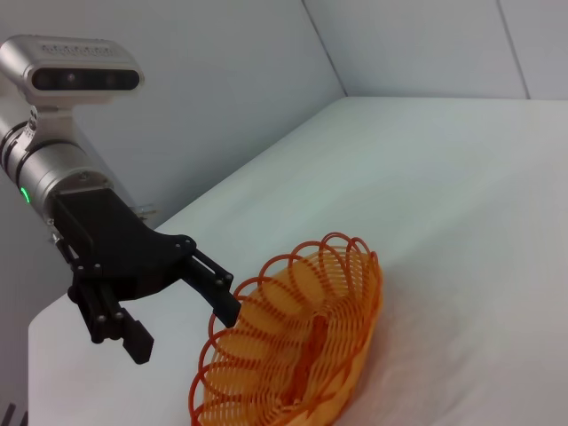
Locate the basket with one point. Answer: 302,347
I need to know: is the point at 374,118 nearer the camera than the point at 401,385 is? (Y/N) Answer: N
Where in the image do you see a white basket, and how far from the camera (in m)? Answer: white basket not visible
